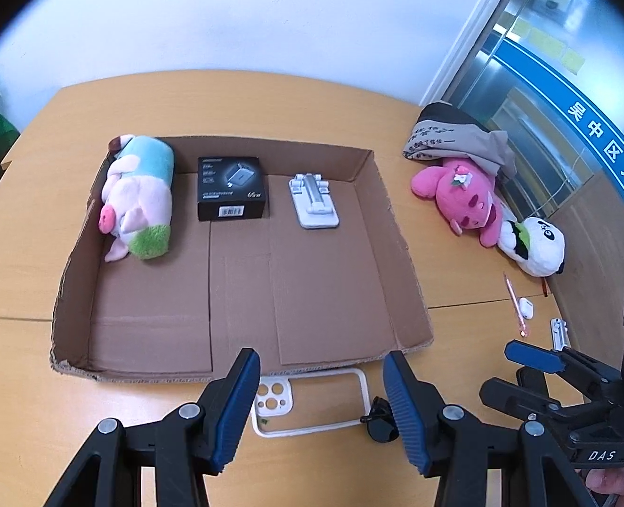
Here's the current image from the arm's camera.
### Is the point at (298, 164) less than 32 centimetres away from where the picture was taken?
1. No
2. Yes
1.

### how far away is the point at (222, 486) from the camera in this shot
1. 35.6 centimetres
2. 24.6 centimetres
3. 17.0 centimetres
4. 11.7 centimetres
2.

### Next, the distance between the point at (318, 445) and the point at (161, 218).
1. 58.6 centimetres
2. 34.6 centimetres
2.

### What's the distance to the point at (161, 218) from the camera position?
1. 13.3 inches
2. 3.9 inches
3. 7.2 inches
1.

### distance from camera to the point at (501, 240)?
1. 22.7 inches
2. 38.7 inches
1.

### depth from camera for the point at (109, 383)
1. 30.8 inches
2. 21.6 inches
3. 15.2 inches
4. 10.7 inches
4.

